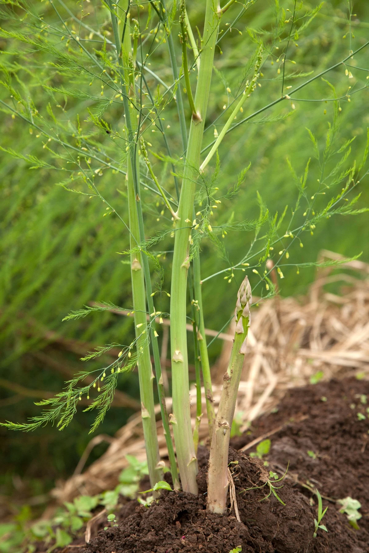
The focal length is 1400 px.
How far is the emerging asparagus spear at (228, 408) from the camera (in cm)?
125.1
